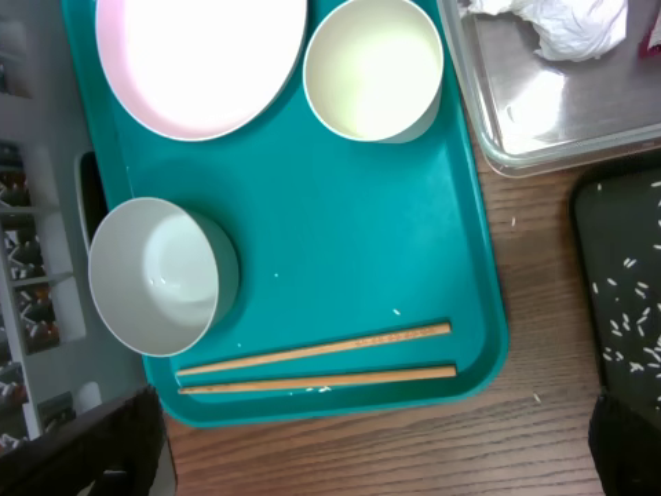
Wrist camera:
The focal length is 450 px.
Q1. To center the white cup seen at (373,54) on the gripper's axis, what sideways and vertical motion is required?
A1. 0.1 in to the left, 2.6 in up

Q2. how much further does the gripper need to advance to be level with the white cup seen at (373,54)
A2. about 7.5 in

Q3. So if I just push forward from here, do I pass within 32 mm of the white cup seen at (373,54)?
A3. no

